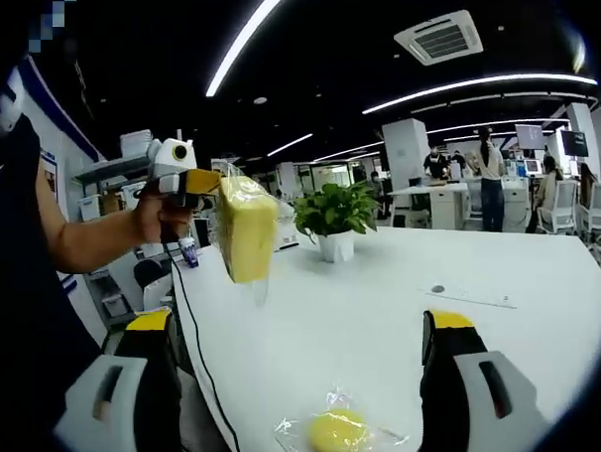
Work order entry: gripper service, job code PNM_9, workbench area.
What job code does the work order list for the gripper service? The job code listed for the gripper service is PNM_9.
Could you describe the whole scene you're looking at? A person on the left is using a hand-held gripper to hold up a yellow block in clear plastic over a big white table, with a leafy plant and another wrapped yellow item on it. Behind the table is an open office with a dark ceiling, bright strip lights, and several people near desks and chairs.
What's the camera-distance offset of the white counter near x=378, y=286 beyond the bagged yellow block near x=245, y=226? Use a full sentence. The range offset of the white counter near x=378, y=286 beyond the bagged yellow block near x=245, y=226 is 45.6 cm.
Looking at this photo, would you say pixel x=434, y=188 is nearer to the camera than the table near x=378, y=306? No
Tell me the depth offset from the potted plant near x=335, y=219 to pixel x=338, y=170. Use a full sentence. In this image, pixel x=338, y=170 is behind the potted plant near x=335, y=219 by roughly 467.4 cm.
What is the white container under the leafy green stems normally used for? Holding a plant
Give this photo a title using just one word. Workspace
